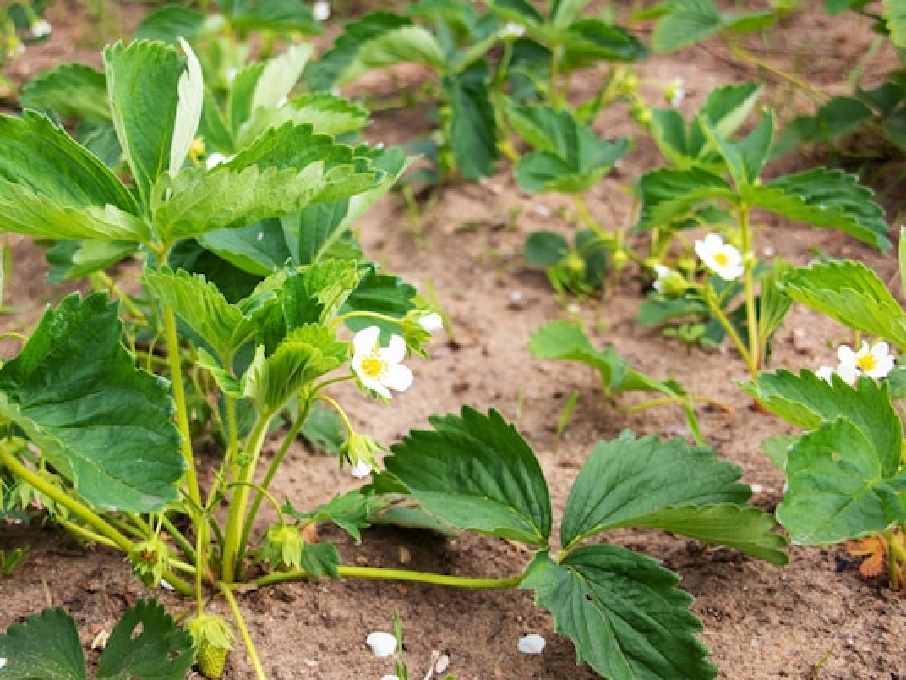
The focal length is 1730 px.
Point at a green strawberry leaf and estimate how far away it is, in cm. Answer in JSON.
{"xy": [31, 181], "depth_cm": 52.7}
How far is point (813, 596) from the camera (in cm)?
58.4
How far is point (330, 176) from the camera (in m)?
0.509
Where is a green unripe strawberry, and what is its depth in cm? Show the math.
Location: (210, 643)
Edge pixels: (207, 614), (215, 679)
Size in the image = sqrt((215 - 207)^2 + (679 - 614)^2) = 65 px
Actual size: about 2.0 cm
Distance from the camera = focal length * actual size / size in the image = 1730 * 2.0 / 65 = 53.2 cm
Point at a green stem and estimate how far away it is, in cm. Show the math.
Location: (401, 575)
Edge pixels: (256, 579), (523, 579)
Size in the image = 523 - 256 = 267 px
Actual size: about 9.0 cm
Distance from the camera = focal length * actual size / size in the image = 1730 * 9.0 / 267 = 58.3 cm
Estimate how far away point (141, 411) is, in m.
0.494
